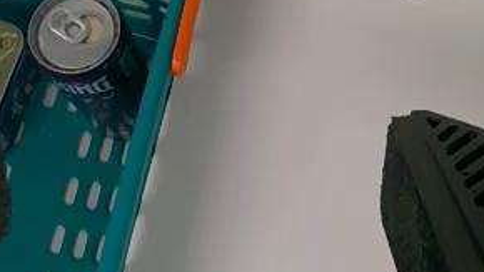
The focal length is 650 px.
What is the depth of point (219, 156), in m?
0.366
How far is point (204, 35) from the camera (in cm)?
39.0
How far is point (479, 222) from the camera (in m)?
0.088
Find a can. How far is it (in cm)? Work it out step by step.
Position in the image: (80, 40)
Endpoints: (61, 89), (129, 33)
Apparent span = sqrt((129 - 61)^2 + (89 - 33)^2) = 88 px
Actual span ≈ 5.2 cm
Distance = focal length * actual span / apparent span = 650 * 5.2 / 88 = 38.4 cm
